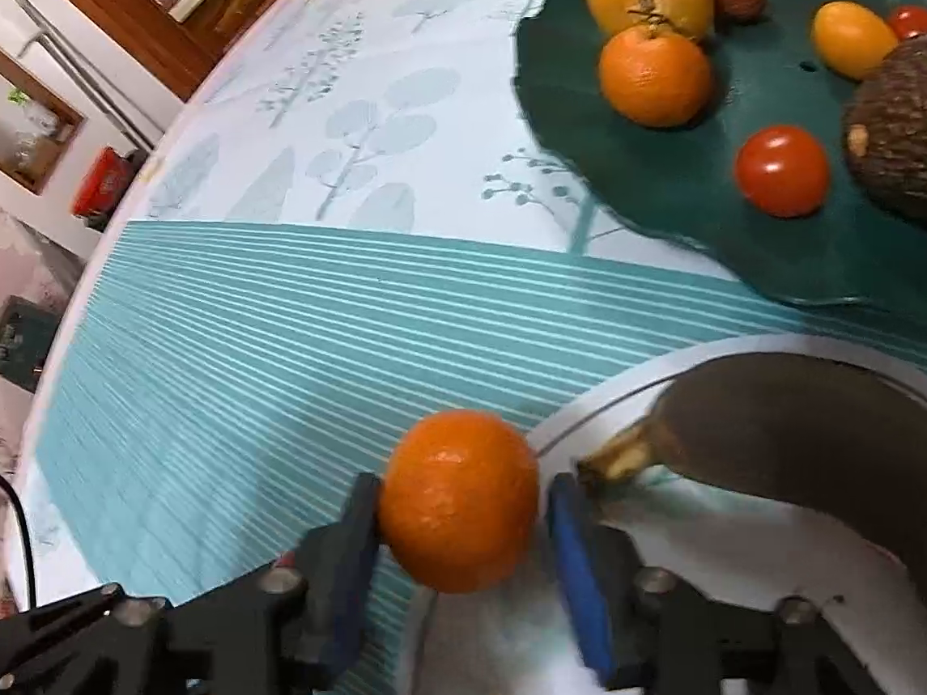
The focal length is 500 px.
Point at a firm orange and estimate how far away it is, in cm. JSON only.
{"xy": [461, 485], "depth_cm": 10.1}
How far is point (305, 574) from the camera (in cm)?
8.1
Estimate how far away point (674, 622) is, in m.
0.065
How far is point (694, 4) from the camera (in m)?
0.136
